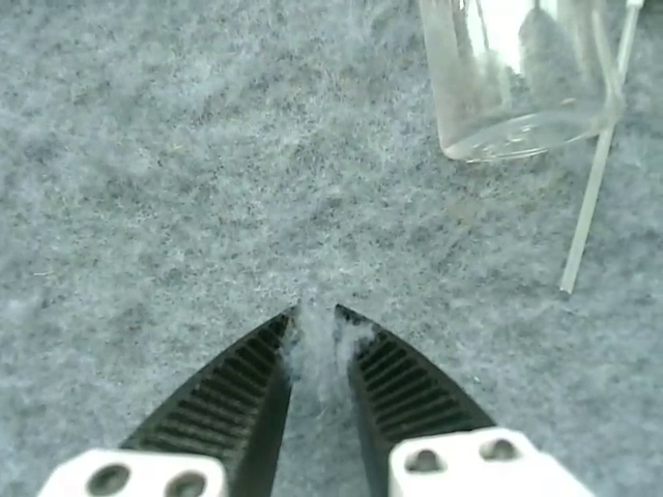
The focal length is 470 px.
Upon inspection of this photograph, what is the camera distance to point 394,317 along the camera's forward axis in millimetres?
134

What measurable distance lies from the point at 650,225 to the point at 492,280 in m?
0.04

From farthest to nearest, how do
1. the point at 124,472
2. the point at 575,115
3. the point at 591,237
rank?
the point at 591,237 → the point at 575,115 → the point at 124,472

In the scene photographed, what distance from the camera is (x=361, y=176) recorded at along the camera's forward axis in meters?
0.14

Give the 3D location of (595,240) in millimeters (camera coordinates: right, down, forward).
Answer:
(73, -2, 131)

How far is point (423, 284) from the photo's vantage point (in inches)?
5.28

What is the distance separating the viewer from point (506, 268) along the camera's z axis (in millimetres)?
132

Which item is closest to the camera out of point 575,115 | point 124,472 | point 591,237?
point 124,472

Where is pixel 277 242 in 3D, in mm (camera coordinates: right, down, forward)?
(-16, -2, 139)

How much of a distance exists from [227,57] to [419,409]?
0.382 ft

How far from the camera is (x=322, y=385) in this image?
135 mm

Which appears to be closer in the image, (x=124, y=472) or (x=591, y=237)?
(x=124, y=472)

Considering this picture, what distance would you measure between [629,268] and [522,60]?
0.217 feet

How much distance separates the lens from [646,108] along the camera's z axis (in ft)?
0.43

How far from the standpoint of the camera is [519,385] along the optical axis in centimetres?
13.0

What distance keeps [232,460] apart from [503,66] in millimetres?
100

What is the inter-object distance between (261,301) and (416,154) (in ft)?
0.21

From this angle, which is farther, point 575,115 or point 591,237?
point 591,237

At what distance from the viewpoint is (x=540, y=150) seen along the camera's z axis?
134mm

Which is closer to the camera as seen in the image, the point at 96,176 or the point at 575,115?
the point at 575,115

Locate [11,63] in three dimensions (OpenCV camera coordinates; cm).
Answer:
(-10.5, -6.0, 15.2)

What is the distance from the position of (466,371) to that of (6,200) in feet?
0.49

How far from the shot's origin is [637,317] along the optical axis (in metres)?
0.13
